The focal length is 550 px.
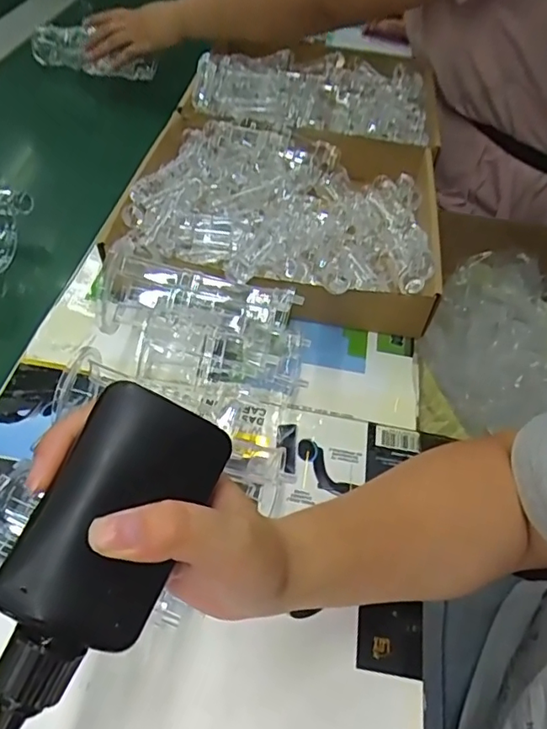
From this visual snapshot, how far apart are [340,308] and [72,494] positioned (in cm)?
34.5

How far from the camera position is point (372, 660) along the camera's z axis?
1.097ft

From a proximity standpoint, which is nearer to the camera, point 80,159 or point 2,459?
point 2,459

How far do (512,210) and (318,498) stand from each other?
66.1 centimetres

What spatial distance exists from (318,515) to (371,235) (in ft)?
1.086

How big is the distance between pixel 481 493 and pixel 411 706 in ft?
0.429

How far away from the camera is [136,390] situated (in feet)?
0.677

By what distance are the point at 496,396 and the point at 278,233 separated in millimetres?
411

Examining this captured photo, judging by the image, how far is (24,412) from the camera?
1.429 feet

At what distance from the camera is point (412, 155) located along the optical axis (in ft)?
2.120

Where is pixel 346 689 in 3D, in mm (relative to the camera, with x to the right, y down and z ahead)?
(42, 189, 322)

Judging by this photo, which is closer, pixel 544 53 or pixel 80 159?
pixel 544 53

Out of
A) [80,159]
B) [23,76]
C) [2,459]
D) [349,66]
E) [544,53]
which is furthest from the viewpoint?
[80,159]

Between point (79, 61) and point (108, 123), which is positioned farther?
point (108, 123)

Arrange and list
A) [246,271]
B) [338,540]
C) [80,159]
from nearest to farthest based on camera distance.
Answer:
[338,540]
[246,271]
[80,159]

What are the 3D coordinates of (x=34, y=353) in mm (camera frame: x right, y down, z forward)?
(-204, -9, 473)

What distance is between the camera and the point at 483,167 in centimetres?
81.5

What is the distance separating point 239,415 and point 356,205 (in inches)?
11.39

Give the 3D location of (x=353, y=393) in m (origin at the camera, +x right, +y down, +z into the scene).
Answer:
(0.068, 0.025, 0.473)

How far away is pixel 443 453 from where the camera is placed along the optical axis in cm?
38.1

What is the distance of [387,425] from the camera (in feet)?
1.479

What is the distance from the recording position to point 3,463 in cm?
40.4

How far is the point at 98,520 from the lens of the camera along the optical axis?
7.57 inches
